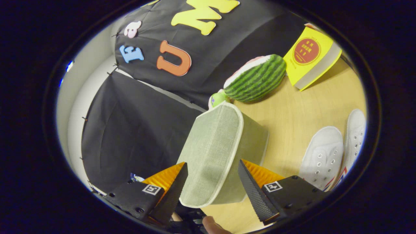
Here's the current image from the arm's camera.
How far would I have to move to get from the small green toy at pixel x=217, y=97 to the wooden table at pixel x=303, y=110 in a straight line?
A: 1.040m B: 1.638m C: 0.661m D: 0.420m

D: 0.420m

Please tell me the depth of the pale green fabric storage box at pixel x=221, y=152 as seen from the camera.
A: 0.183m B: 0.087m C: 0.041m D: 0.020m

A: 0.183m

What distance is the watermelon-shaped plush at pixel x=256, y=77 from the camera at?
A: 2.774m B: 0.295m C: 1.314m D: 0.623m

B: 0.295m

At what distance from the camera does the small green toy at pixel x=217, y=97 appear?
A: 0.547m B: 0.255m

A: 0.547m

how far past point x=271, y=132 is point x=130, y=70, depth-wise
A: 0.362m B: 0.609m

B: 0.609m

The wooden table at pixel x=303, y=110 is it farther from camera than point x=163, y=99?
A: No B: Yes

A: No

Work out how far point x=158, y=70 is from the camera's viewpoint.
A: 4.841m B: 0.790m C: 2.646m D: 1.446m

B: 0.790m

